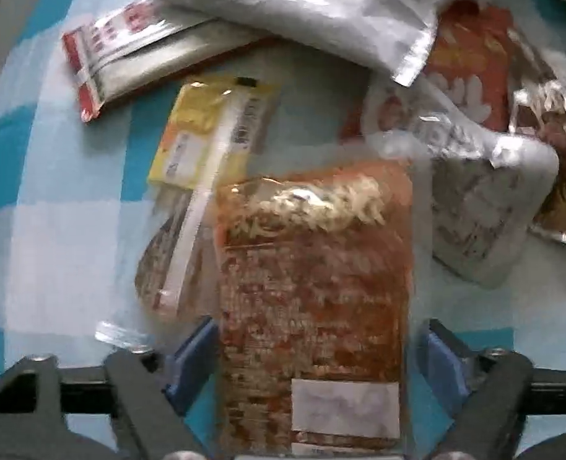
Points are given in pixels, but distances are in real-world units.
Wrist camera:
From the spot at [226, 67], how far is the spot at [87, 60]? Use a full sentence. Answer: The actual distance between the spot at [226, 67] and the spot at [87, 60] is close to 0.072 meters.
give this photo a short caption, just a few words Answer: gripper over assorted packets
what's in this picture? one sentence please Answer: several packaged items, including a reddish-brown packet with a white label, lie on a blue and white surface, with dark gripper fingers at the bottom edge.
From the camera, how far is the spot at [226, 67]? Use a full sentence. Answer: The depth at the spot at [226, 67] is 0.211 meters.
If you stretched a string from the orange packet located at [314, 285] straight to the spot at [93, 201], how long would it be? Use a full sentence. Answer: The vector from the orange packet located at [314, 285] to the spot at [93, 201] has a length of 0.112 meters.
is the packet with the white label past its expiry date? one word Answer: unknown
